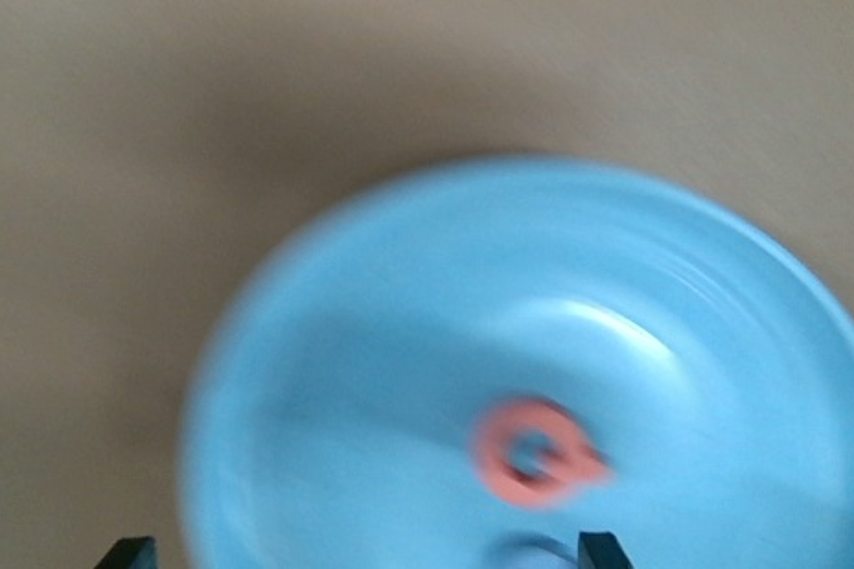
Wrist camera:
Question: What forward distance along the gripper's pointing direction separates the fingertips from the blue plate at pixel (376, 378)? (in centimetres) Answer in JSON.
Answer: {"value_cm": 5.3}

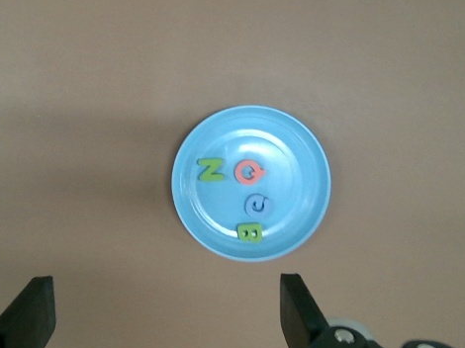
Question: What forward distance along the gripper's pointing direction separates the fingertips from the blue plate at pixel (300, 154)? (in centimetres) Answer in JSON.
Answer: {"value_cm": 32.8}

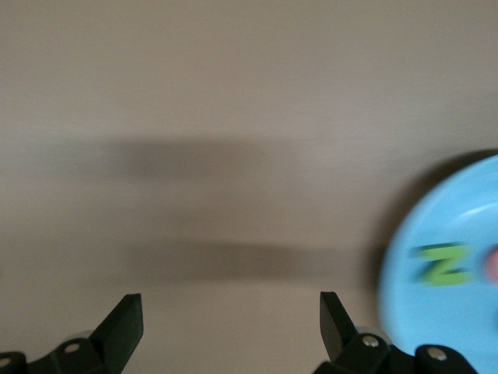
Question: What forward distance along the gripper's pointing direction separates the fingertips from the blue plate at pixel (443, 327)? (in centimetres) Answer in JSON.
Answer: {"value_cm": 5.4}

